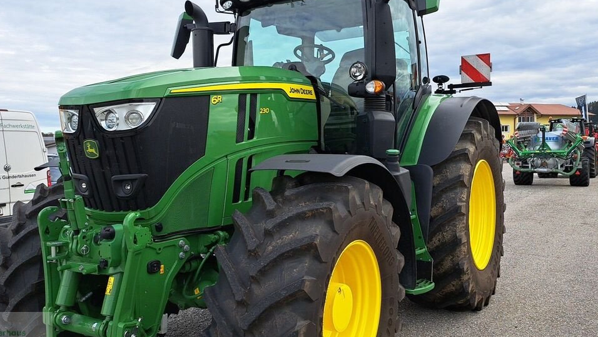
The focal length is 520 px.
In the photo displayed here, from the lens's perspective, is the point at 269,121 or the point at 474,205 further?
the point at 474,205

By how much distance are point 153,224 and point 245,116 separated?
76 centimetres

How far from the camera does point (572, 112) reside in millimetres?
69172

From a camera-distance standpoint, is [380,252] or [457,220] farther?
[457,220]

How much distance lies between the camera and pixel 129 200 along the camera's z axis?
2.59 m

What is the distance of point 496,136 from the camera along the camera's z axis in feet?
17.2

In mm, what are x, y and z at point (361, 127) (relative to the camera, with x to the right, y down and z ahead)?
(412, -272, 3456)

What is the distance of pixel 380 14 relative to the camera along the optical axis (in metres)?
3.31

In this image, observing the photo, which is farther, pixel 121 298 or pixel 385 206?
pixel 385 206

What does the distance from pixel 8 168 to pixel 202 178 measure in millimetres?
7139

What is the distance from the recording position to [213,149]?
269 centimetres

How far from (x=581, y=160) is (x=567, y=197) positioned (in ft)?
10.2

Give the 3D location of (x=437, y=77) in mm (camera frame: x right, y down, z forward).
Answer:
(1272, -837, 4815)

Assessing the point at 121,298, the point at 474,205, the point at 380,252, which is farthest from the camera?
the point at 474,205

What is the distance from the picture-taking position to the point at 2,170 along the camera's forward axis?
830cm

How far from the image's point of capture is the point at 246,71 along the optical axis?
293cm

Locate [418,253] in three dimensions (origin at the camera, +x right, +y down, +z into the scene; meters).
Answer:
(0.84, 0.60, 3.67)

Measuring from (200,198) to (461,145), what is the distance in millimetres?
2354

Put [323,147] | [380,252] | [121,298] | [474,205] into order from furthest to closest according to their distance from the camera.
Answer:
[474,205] → [323,147] → [380,252] → [121,298]

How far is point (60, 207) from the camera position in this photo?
114 inches

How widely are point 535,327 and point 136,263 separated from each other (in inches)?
122

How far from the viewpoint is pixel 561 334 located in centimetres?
383

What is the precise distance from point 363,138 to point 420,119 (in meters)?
0.85
